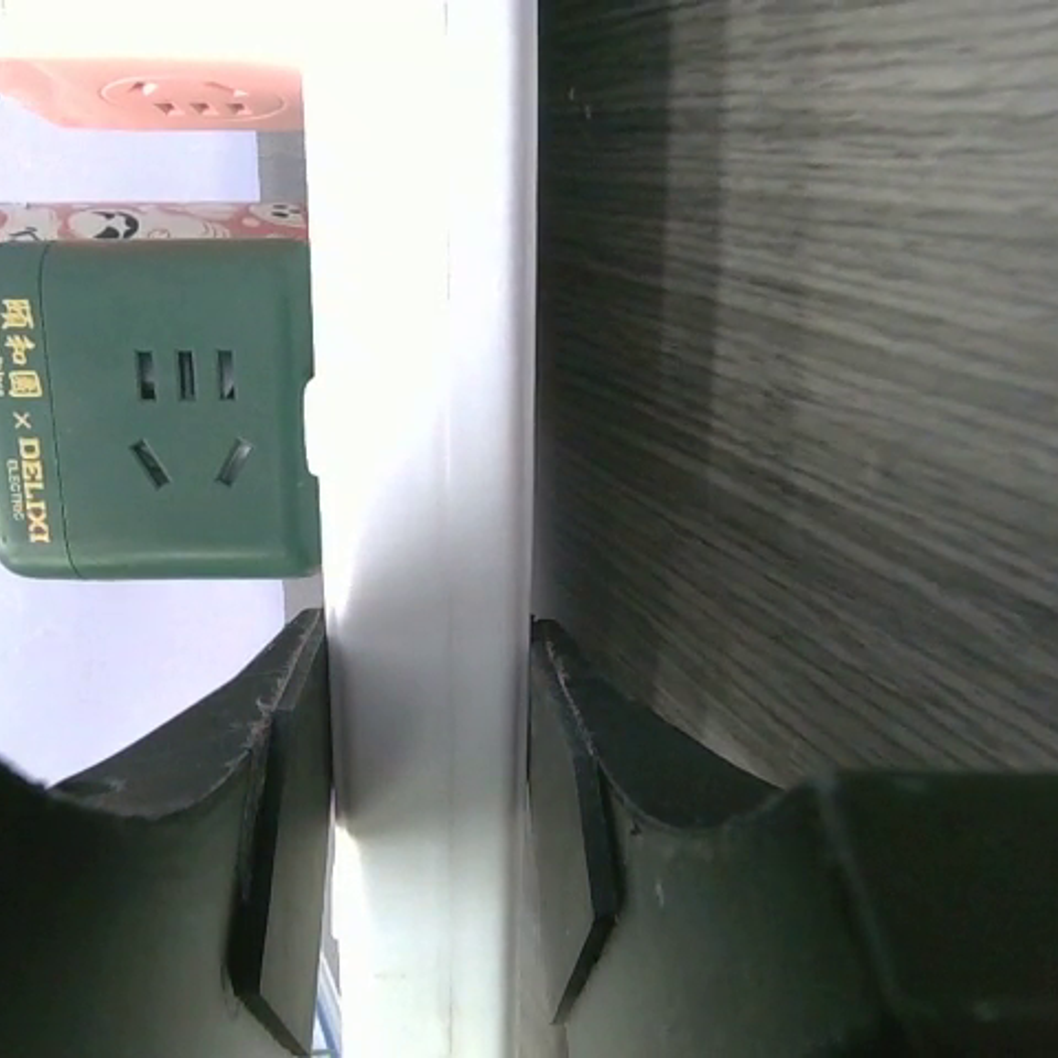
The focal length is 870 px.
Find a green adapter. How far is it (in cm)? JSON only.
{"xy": [144, 369], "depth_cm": 14.2}
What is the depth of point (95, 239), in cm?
14.0
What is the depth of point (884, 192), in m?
0.099
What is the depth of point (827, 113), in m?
0.105
